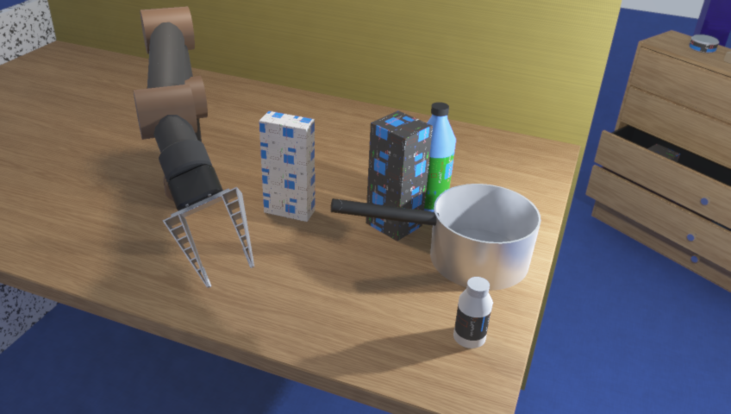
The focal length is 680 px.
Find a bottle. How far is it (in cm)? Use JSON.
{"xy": [473, 314], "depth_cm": 93.1}
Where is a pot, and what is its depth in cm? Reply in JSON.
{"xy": [473, 221], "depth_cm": 119.6}
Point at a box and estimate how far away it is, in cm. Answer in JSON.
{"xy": [398, 168], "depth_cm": 109.7}
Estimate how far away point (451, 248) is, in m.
1.057
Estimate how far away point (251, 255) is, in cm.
92.6
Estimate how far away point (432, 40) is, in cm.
149.1
